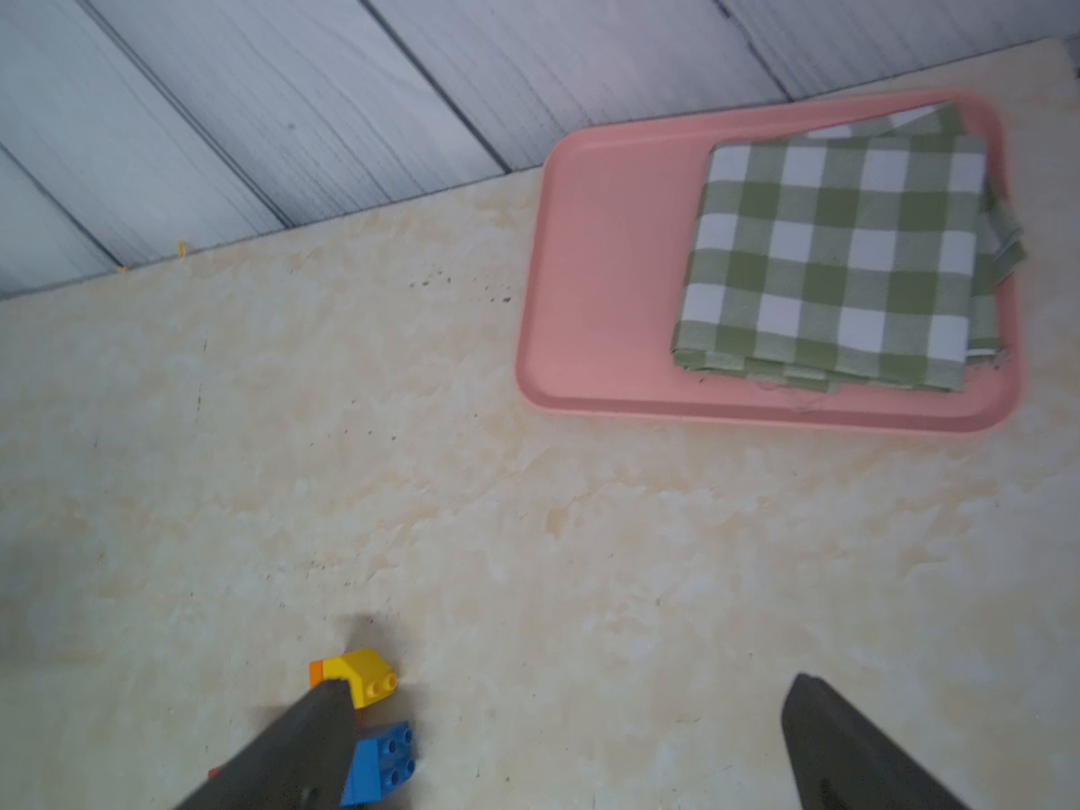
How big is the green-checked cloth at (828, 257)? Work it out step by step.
Actual size ≈ 15.8 cm
Opposite edges: (816, 387), (841, 138)
Size in the image = √((841 - 816)² + (387 - 138)²) = 250 px
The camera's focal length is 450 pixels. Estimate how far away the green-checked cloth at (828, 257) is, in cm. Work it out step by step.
Depth = focal length · actual size / size in the image = 450 · 15.8 / 250 = 28.4 cm
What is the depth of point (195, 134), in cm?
37.8
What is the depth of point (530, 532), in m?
0.32
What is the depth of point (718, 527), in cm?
28.6
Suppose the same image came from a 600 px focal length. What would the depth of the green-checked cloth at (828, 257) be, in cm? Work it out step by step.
Depth = focal length · actual size / size in the image = 600 · 15.8 / 250 = 37.9 cm
